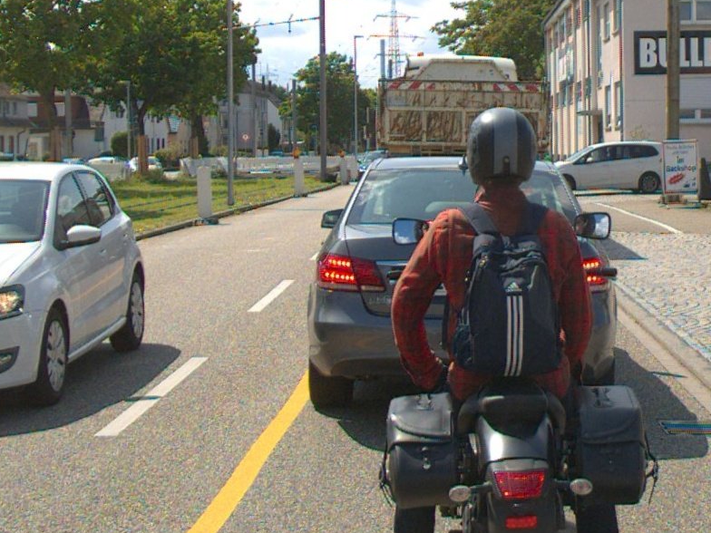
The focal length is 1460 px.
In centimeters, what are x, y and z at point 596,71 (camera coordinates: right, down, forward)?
(973, -752, 5845)

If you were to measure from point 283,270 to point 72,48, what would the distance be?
47.4m

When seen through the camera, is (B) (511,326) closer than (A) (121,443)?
Yes

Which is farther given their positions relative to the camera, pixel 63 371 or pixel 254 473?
pixel 63 371

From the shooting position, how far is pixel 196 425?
27.9ft

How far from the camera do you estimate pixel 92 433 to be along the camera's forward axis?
822 centimetres

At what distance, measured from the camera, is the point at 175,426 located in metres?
8.39

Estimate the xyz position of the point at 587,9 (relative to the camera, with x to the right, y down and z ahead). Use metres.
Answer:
(9.37, -9.93, 58.44)

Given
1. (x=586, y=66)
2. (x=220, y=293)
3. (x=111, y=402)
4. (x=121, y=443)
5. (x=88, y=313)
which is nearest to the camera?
(x=121, y=443)

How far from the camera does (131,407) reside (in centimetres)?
913

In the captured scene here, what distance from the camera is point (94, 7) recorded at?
195 feet

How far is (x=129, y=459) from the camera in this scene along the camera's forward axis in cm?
752

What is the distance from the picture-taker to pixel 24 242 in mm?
9838

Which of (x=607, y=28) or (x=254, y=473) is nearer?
(x=254, y=473)

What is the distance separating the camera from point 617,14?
51647 millimetres

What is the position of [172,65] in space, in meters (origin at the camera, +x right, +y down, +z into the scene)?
(-9.09, -9.59, 73.85)

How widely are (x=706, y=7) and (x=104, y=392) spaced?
4223 centimetres

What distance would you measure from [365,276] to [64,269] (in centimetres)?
253

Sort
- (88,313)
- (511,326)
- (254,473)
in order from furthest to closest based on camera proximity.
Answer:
(88,313) > (254,473) > (511,326)

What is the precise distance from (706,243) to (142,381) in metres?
13.7

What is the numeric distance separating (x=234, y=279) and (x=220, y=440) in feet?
31.5

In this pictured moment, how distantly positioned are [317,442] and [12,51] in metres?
49.1

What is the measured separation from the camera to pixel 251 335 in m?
12.3
